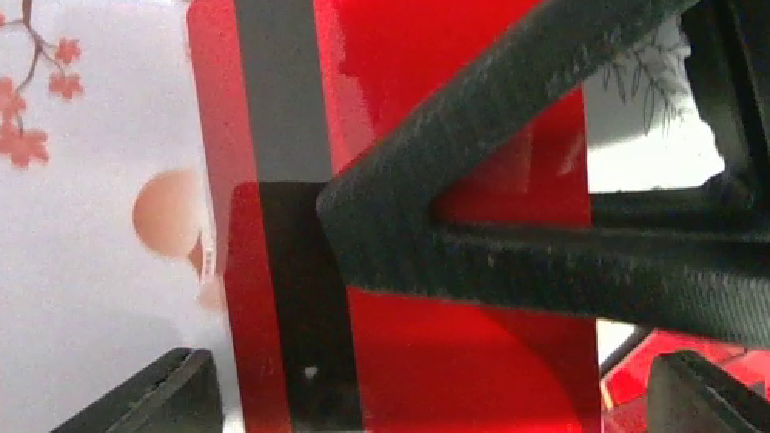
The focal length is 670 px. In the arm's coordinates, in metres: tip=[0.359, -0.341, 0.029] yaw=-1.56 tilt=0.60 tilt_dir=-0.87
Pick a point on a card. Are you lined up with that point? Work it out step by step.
Card: pixel (42, 242)
Where the gripper would land if it went straight down: (424, 376)
Error right in the picture ≈ -0.049 m
Error up in the picture ≈ 0.023 m
Picture right, in the arm's axes = (cos(yaw), sin(yaw)) = (cos(-1.56), sin(-1.56)) = (0.011, -1.000)
Picture up, in the arm's axes = (-sin(yaw), cos(yaw)) = (1.000, 0.011)
Move = error right × picture right + error up × picture up = -0.049 × (0.011, -1.000) + 0.023 × (1.000, 0.011) = (0.022, 0.049) m
Goal = tip + move = (0.359, -0.341) + (0.022, 0.049) = (0.381, -0.292) m
Distance to move = √(0.022² + 0.049²) = 0.054 m
Lined up (within 0.02 m)? 0.054 ≥ 0.02, so no
